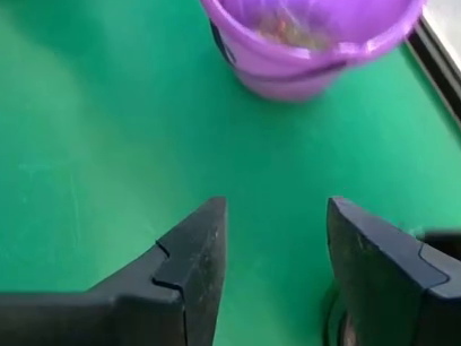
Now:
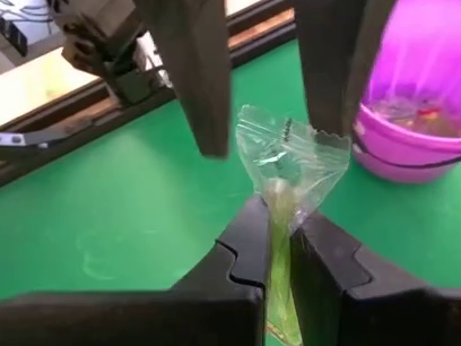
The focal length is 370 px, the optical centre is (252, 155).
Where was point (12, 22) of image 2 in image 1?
out of view
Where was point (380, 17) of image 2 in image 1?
moved
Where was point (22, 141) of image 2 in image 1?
out of view
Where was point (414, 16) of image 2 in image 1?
out of view
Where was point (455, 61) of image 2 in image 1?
out of view
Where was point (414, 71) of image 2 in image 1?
out of view
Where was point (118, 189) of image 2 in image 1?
out of view
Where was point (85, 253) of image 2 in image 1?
out of view
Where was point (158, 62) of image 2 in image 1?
out of view
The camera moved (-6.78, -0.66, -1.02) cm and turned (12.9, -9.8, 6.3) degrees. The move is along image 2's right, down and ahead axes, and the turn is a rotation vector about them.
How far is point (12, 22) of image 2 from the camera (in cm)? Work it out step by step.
Same point in image 1: out of view, so can't triangulate
Depth ≈ 141.8 cm
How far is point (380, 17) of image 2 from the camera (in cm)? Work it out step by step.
Same point in image 1: it moved, so can't triangulate
Depth ≈ 11.0 cm
